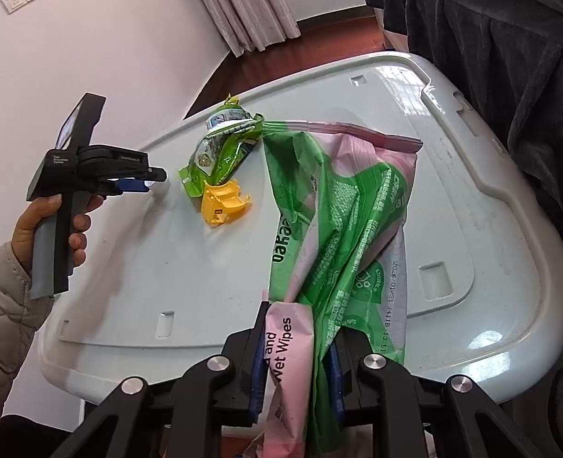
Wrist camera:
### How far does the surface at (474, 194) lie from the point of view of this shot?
18.7 cm

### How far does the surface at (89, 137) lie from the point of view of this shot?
23.5 cm

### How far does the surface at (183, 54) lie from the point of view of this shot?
119.6 cm

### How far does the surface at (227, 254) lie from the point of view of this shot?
25.4 cm

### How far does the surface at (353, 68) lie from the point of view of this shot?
36.0 cm

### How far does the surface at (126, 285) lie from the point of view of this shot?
29.4 cm

